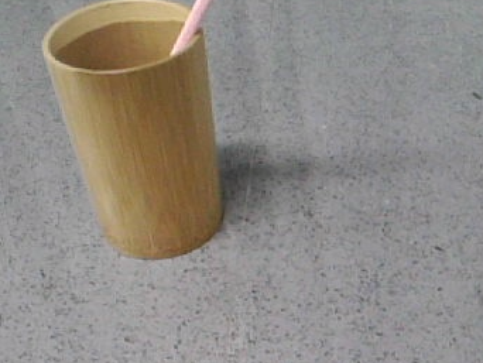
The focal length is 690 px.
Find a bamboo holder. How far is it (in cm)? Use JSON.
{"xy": [136, 105], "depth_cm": 34.6}
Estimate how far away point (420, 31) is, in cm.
61.2
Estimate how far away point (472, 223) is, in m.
0.440
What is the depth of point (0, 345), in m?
0.387
